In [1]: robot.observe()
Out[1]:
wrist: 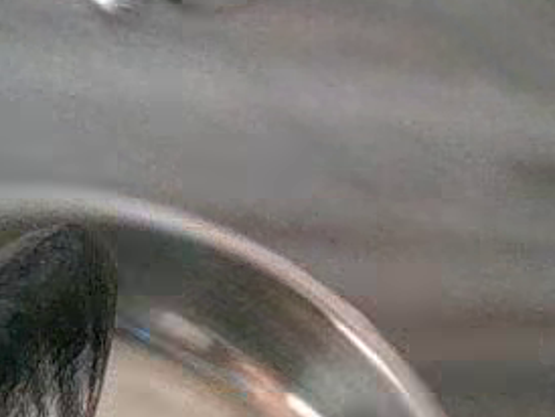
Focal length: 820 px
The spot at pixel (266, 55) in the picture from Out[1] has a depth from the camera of 301 millimeters.
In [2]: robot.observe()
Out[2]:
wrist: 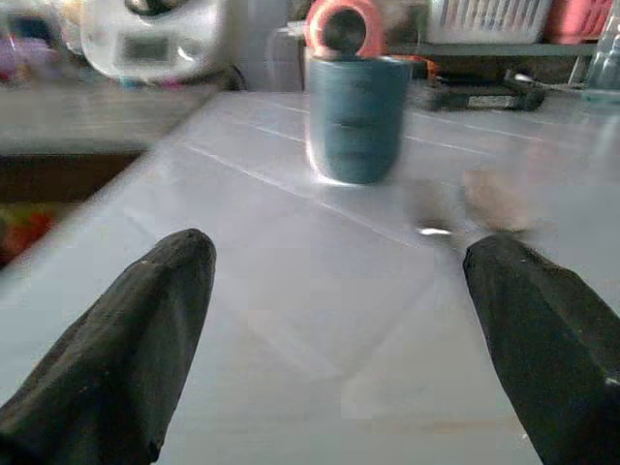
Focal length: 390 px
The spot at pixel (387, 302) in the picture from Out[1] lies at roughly 210 millimeters from the camera.
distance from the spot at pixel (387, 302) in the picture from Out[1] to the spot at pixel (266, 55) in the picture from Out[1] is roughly 125 millimeters
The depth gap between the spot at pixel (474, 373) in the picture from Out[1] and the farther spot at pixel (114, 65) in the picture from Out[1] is 72 millimeters.
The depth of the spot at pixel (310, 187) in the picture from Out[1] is 245 millimeters.
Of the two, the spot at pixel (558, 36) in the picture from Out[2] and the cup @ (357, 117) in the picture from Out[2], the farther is the spot at pixel (558, 36) in the picture from Out[2].
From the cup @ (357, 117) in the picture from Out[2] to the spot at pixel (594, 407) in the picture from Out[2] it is 259 millimeters.
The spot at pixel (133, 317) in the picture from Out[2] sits 63 millimeters from the camera.
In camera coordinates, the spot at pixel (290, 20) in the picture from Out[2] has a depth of 914 millimeters.
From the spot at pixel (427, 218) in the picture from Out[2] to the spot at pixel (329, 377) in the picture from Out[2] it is 156 millimeters.
